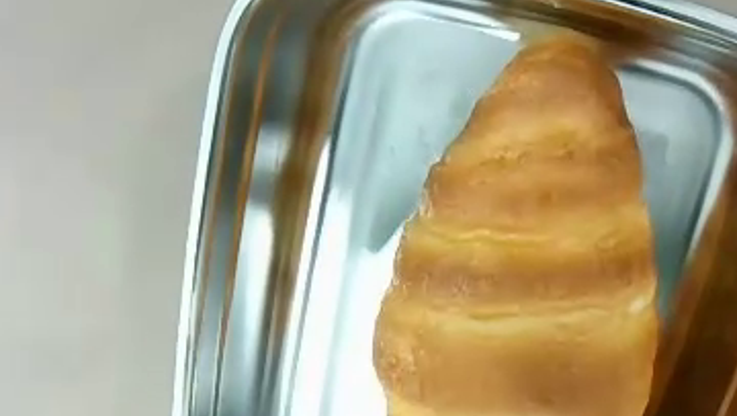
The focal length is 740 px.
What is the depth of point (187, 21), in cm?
19.1
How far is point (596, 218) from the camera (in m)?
0.16
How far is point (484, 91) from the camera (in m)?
0.18
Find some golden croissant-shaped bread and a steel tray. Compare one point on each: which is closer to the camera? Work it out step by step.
Golden croissant-shaped bread: pixel (516, 330), depth: about 15.6 cm
Steel tray: pixel (363, 46), depth: about 18.5 cm
Depths: 15.6 < 18.5
Answer: golden croissant-shaped bread
